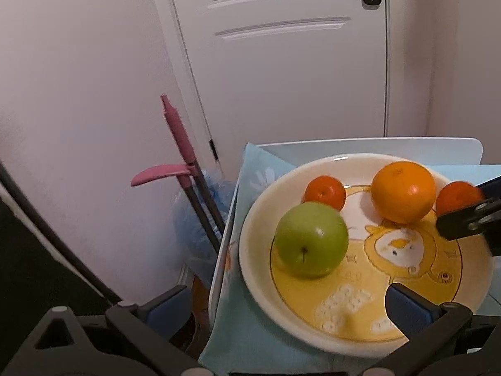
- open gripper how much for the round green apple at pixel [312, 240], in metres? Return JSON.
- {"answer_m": 0.054}
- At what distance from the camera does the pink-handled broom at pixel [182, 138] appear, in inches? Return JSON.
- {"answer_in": 16.3}
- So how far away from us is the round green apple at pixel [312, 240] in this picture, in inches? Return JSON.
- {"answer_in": 8.1}
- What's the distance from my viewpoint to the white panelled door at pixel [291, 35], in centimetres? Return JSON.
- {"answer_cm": 95.8}
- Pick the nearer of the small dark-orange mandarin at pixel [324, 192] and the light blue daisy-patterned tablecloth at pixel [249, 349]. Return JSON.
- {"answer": "light blue daisy-patterned tablecloth"}
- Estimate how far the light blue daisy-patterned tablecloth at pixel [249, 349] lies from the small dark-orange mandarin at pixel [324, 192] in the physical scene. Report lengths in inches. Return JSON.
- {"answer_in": 5.5}
